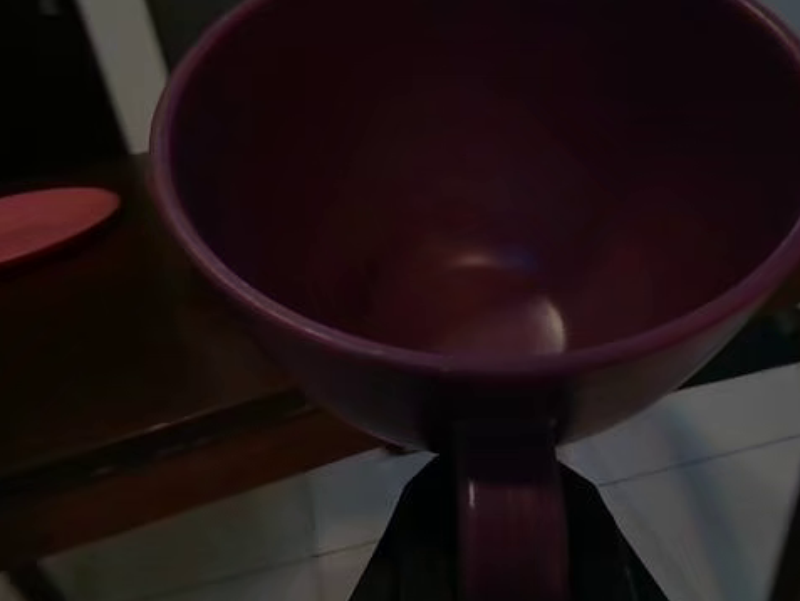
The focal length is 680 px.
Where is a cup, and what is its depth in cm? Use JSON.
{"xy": [497, 212], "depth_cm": 15.5}
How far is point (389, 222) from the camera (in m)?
0.15
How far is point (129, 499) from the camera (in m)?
0.35
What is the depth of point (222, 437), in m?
0.35
